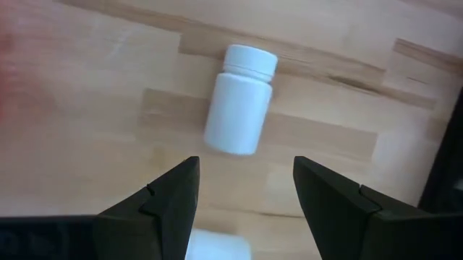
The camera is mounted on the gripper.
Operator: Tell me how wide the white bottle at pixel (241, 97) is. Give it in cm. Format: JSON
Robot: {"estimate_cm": 4.1}
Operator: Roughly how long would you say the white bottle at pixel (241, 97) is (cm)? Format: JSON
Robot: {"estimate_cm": 7.6}
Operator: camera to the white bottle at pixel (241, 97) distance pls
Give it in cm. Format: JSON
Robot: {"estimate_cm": 16.6}
